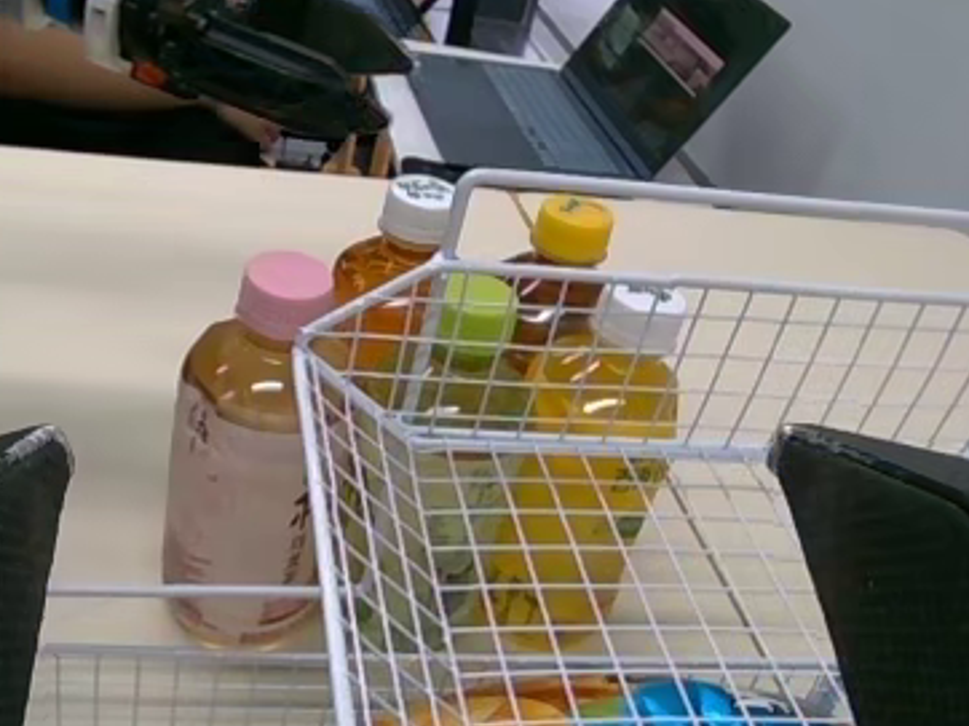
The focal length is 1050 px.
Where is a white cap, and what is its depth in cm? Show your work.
Location: (418, 202)
Opposite edges: (408, 243), (425, 178)
Size in the image = √((425 - 408)² + (243 - 178)²) = 67 px
Physical size ≈ 2.4 cm
Distance = focal length × physical size / size in the image = 1050 × 2.4 / 67 = 37.6 cm
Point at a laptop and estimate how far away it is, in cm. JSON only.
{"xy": [686, 33], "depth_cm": 108.6}
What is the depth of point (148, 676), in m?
0.367
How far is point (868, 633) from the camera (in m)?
0.087
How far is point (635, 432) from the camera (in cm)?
35.2
